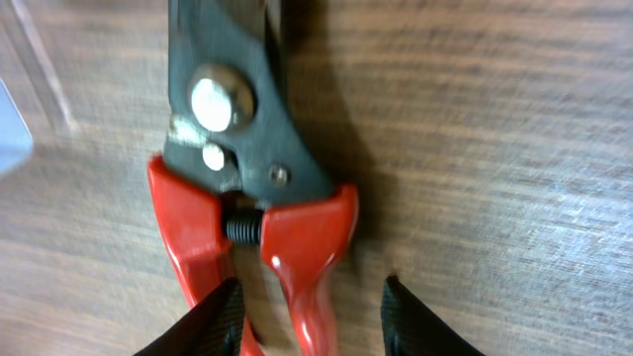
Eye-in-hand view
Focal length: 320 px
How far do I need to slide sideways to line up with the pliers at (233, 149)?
17 mm left
